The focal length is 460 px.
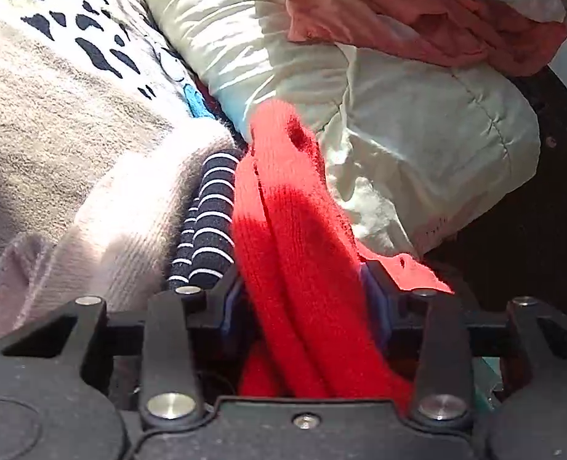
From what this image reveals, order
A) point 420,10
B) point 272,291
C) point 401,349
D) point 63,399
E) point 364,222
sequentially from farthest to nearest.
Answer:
1. point 420,10
2. point 364,222
3. point 272,291
4. point 401,349
5. point 63,399

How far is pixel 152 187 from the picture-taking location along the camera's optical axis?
18.8 centimetres

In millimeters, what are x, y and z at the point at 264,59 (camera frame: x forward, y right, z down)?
(472, -22, -182)

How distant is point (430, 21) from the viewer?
1.769 ft

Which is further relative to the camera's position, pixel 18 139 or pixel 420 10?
pixel 420 10

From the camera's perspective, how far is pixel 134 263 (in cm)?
14.8

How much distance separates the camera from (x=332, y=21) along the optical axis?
0.486 m

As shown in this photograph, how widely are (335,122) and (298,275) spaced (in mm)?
350

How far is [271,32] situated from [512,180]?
1.295 ft

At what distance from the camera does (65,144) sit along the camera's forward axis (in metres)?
0.228

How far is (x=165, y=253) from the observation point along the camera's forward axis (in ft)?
0.516

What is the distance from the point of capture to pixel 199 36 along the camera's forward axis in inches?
19.77

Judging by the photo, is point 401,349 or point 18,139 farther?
point 18,139

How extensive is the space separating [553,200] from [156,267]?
87.3 cm

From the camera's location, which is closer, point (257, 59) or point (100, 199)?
point (100, 199)

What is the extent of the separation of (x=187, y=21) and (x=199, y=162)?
37.2 cm

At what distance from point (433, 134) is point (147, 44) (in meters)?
0.332

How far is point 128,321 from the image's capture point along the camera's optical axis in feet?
0.318

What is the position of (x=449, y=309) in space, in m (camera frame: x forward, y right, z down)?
(0.096, 0.036, 0.018)

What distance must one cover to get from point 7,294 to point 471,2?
2.122 feet

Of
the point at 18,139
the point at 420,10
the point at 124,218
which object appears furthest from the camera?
the point at 420,10

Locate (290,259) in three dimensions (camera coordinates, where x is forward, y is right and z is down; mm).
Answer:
(131, 2, 9)

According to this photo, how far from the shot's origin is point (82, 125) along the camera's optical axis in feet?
0.831
